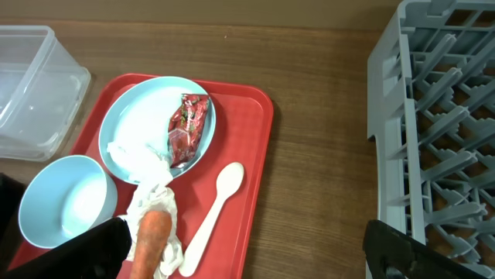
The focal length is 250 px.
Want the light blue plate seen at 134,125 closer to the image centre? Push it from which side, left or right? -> left
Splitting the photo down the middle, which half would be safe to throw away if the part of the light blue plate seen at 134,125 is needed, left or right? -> right
